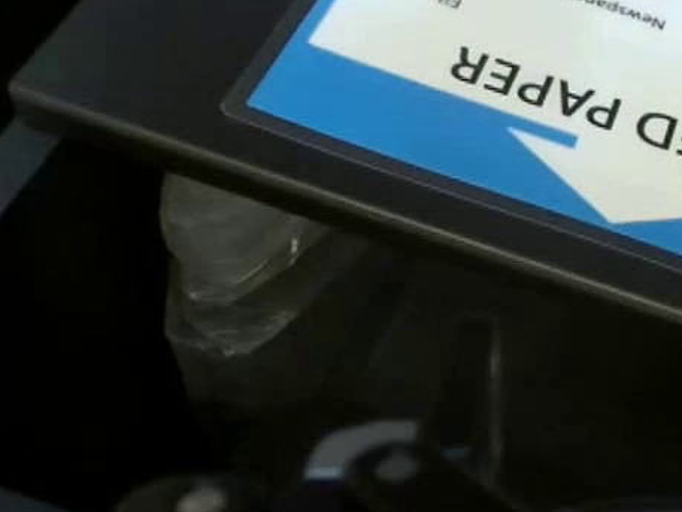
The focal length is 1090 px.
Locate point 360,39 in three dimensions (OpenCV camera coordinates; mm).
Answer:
(8, -84, 429)

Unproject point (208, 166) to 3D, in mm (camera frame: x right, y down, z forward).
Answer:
(-45, -32, 401)

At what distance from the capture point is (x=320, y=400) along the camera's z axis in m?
0.66

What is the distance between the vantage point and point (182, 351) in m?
0.55

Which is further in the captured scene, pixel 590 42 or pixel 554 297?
pixel 590 42

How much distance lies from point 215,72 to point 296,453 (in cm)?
32.9

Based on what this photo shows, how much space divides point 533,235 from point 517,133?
0.151ft

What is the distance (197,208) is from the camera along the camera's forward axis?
0.47m

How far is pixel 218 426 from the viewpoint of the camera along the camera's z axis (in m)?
0.63

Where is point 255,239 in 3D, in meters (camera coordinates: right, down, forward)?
(-0.035, -0.007, 0.494)

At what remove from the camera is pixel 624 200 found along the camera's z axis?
1.270ft

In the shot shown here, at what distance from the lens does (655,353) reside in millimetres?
458

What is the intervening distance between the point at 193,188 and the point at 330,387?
0.23m

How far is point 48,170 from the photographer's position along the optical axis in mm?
429

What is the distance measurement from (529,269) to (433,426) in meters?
0.25

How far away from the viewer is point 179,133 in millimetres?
403

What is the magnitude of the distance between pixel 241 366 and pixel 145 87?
0.19 meters

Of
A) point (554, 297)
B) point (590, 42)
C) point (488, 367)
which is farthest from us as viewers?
point (590, 42)

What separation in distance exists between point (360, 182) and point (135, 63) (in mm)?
95

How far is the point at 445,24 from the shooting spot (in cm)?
43.4

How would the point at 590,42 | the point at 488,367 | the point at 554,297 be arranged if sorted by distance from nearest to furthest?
1. the point at 488,367
2. the point at 554,297
3. the point at 590,42
